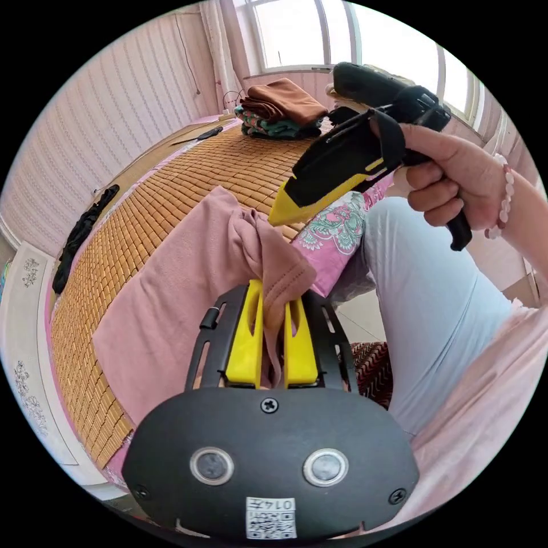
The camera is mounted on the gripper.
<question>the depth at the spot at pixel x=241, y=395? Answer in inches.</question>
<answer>Close to 2 inches.</answer>
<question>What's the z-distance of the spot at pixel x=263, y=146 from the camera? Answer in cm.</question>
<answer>Close to 51 centimetres.</answer>
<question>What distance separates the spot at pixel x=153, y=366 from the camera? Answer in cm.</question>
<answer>Maybe 20 centimetres.</answer>
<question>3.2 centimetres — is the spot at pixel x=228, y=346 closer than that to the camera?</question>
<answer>No</answer>
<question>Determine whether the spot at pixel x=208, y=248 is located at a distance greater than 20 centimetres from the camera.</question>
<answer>Yes</answer>
